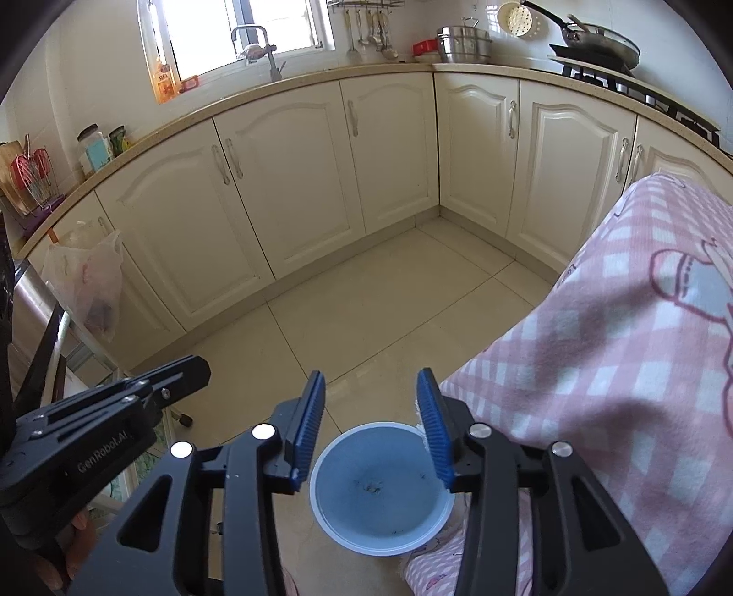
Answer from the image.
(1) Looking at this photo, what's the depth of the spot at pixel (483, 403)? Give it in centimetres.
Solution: 15.5
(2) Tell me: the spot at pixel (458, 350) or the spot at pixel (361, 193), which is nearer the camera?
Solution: spot at pixel (458, 350)
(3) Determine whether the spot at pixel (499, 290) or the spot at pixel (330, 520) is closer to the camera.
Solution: spot at pixel (330, 520)
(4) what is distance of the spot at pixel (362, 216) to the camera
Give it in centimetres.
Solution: 112.3
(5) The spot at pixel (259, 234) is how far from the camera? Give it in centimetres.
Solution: 91.5
